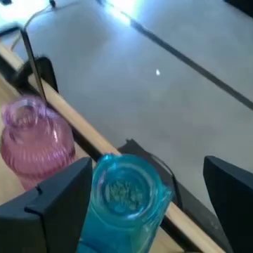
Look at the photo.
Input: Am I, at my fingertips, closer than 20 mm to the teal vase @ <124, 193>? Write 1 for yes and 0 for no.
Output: 0
